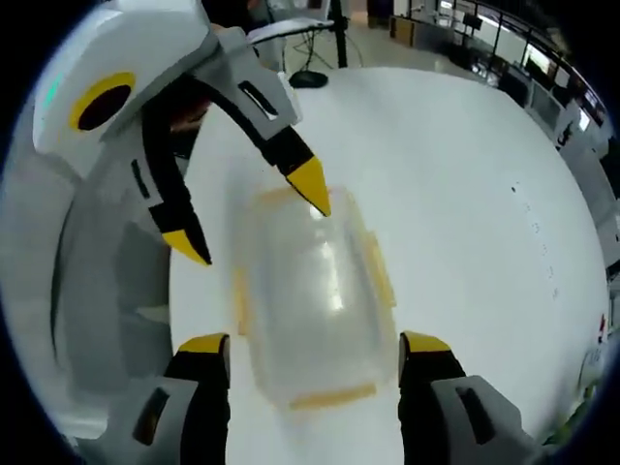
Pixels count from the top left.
Query: What's the distance between the surface at (412, 349) and the surface at (255, 159)?
Result: Roughly 12.8 in in a straight line.
Query: Give me the range from the camera to the surface at (255, 159).
Result: About 12.1 in from the camera.
Query: Let me know the depth of the surface at (440, 294).
Result: Somewhere near 7.7 in.
